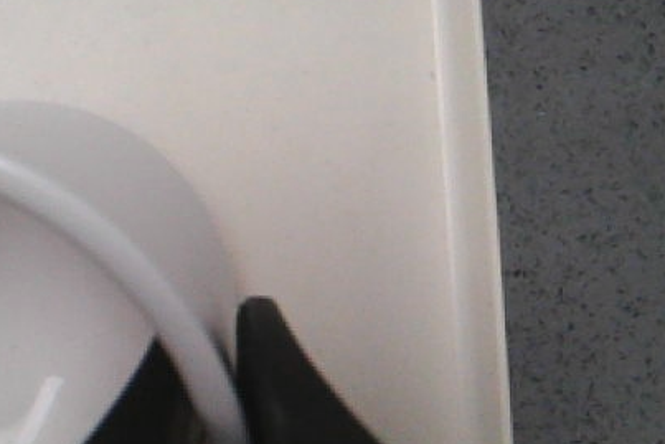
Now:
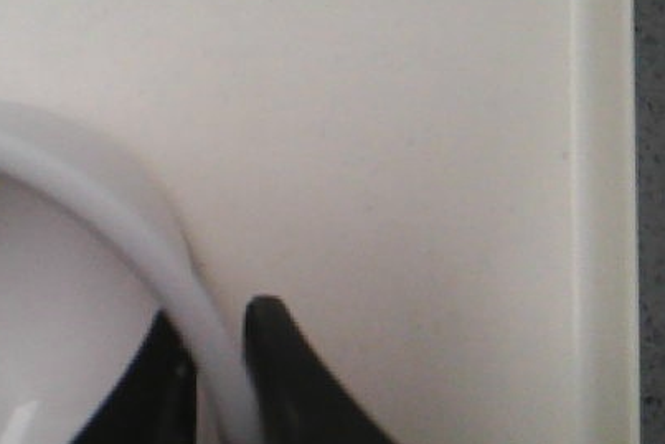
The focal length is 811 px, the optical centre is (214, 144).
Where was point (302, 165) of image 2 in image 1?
[215, 96]
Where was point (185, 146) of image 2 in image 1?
[114, 85]
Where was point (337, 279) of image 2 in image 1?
[250, 188]
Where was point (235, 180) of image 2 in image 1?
[158, 111]
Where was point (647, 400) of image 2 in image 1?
[515, 272]
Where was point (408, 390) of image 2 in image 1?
[315, 275]
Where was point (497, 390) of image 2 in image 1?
[389, 270]
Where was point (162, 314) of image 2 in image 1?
on the gripper
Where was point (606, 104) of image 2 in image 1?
[462, 30]
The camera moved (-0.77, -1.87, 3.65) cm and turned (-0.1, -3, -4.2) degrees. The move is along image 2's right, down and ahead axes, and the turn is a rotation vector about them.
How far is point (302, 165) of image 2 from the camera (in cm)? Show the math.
In image 1: (215, 96)
Lens distortion: small
Corrected for the turn = (215, 96) rotated by (0.1, 3, 4.2) degrees = (261, 96)
Parallax in y = 96 - 165 = -69 px
Pixels from centre = 96 - 144 = -48 px
Depth = (focal length × move down - pixels from centre × move ahead) / parallax = (811 × (-1.87) - (-48) × 3.65) / (-69) = (-1516.57 - (-175.2)) / (-69) = -1341.37 / (-69) = 19.4 cm
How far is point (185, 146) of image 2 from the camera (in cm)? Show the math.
In image 1: (114, 85)
Lens distortion: small
Corrected for the turn = (114, 85) rotated by (0.1, 3, 4.2) degrees = (161, 78)
Parallax in y = 78 - 146 = -68 px
Pixels from centre = 78 - 144 = -66 px
Depth = (focal length × move down - pixels from centre × move ahead) / parallax = (811 × (-1.87) - (-66) × 3.65) / (-68) = (-1516.57 - (-240.9)) / (-68) = -1275.67 / (-68) = 18.8 cm
